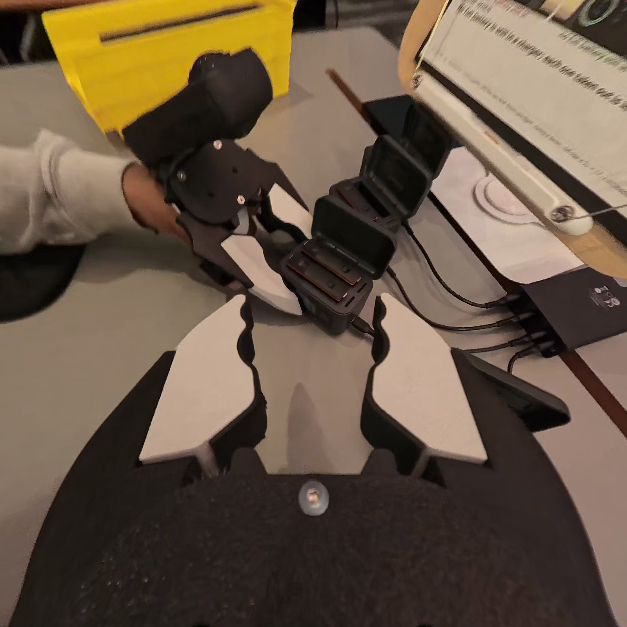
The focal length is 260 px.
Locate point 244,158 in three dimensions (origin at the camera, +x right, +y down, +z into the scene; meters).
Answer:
(-0.055, -0.123, 0.208)

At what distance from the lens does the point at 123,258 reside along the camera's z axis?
280mm

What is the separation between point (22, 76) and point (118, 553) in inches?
28.06

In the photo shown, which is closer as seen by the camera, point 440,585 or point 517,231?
point 440,585

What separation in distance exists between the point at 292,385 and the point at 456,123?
0.890 feet

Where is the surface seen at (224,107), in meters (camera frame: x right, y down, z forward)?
(-0.041, -0.095, 0.121)

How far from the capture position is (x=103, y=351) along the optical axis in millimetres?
235

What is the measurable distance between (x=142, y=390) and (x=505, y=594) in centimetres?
8.8

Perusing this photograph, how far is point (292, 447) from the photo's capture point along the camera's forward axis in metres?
0.21

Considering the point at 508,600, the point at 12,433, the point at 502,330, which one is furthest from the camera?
the point at 502,330

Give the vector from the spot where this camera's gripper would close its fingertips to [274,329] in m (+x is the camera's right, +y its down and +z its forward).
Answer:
(-0.038, 0.024, 0.108)

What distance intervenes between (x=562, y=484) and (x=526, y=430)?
0.040 feet

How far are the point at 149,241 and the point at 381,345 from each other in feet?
0.97

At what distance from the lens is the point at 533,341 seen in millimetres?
252

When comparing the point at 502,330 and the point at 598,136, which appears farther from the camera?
the point at 502,330

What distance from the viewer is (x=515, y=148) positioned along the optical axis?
0.21 m

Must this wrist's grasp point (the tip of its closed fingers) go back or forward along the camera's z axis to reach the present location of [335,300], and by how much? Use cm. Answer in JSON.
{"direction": "forward", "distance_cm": 6.9}

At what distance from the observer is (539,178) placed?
19.8 cm

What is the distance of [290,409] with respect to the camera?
22.1cm

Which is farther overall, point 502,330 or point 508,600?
point 502,330

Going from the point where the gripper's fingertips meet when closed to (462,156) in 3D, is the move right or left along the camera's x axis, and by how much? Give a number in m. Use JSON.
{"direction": "right", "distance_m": 0.213}

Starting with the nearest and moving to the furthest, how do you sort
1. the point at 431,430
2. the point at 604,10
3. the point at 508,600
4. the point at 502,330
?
the point at 508,600
the point at 431,430
the point at 604,10
the point at 502,330

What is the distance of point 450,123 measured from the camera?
0.24 m

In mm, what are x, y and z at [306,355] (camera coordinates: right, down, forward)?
(-6, 39, 243)

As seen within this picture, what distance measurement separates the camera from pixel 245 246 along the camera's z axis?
0.21 m

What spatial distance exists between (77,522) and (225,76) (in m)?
0.16

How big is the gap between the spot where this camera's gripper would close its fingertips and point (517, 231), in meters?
0.32
